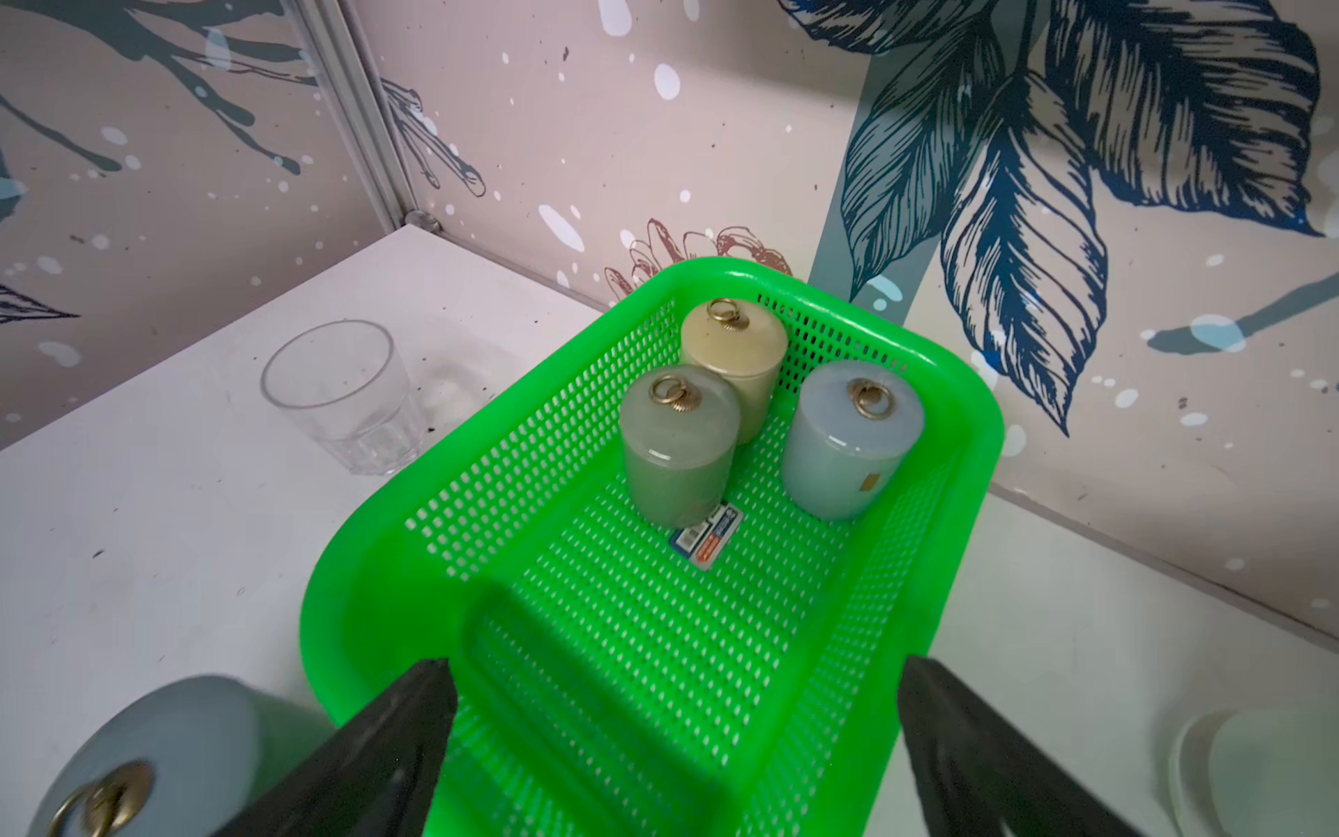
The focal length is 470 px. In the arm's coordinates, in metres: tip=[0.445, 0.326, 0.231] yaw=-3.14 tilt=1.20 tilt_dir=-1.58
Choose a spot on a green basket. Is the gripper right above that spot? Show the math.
Green basket: at (676, 699)
Where the gripper would land: (653, 797)
Gap right in the image ≈ 0.013 m
Gap up in the image ≈ 0.044 m
Image right, in the arm's axes = (cos(yaw), sin(yaw)) = (cos(-3.14), sin(-3.14)) = (-1.000, -0.002)
Image up, in the arm's axes = (-sin(yaw), cos(yaw)) = (0.002, -1.000)
Move = gap right × image right + gap up × image up = 0.013 × (-1.000, -0.002) + 0.044 × (0.002, -1.000) = (-0.013, -0.044) m
Goal = tip + move = (0.445, 0.326) + (-0.013, -0.044) = (0.432, 0.282) m
Length of the move = √((-0.013)² + (-0.044)²) = 0.046 m
Lined up (within 0.02 m)? 0.046 ≥ 0.02, so no
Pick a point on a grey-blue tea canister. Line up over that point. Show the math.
Grey-blue tea canister: at (681, 408)
Where the gripper would land: (653, 797)
Gap right in the image ≈ 0.009 m
Gap up in the image ≈ 0.174 m
Image right, in the arm's axes = (cos(yaw), sin(yaw)) = (cos(-3.14), sin(-3.14)) = (-1.000, -0.002)
Image up, in the arm's axes = (-sin(yaw), cos(yaw)) = (0.002, -1.000)
Move = gap right × image right + gap up × image up = 0.009 × (-1.000, -0.002) + 0.174 × (0.002, -1.000) = (-0.009, -0.174) m
Goal = tip + move = (0.445, 0.326) + (-0.009, -0.174) = (0.436, 0.152) m
Length of the move = √((-0.009)² + (-0.174)²) = 0.174 m
Lined up to begin with (within 0.02 m)? 0.174 ≥ 0.02, so no
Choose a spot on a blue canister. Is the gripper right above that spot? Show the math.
Blue canister: at (858, 425)
Where the gripper would land: (653, 797)
Gap right in the image ≈ 0.121 m
Gap up in the image ≈ 0.169 m
Image right, in the arm's axes = (cos(yaw), sin(yaw)) = (cos(-3.14), sin(-3.14)) = (-1.000, -0.002)
Image up, in the arm's axes = (-sin(yaw), cos(yaw)) = (0.002, -1.000)
Move = gap right × image right + gap up × image up = 0.121 × (-1.000, -0.002) + 0.169 × (0.002, -1.000) = (-0.121, -0.169) m
Goal = tip + move = (0.445, 0.326) + (-0.121, -0.169) = (0.324, 0.157) m
Length of the move = √((-0.121)² + (-0.169)²) = 0.208 m
Lined up (within 0.02 m)? 0.208 ≥ 0.02, so no
